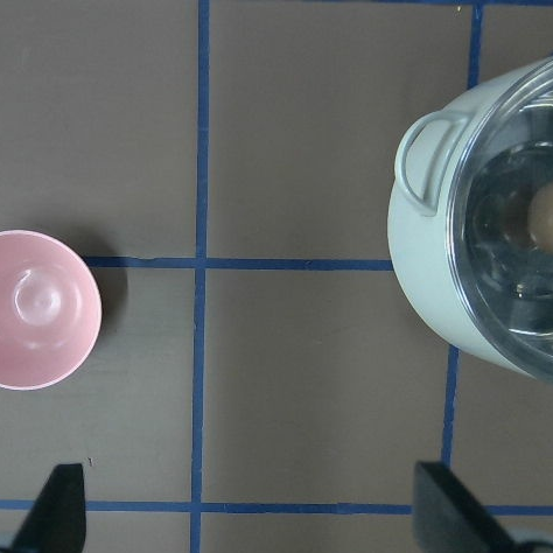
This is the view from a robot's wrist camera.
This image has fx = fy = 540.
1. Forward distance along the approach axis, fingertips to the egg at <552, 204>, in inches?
10.9 in
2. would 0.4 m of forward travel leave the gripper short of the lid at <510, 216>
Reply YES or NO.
NO
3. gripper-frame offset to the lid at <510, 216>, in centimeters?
right by 24.7 cm / up by 8.1 cm / forward by 30.5 cm
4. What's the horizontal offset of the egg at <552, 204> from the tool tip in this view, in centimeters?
right by 26.5 cm
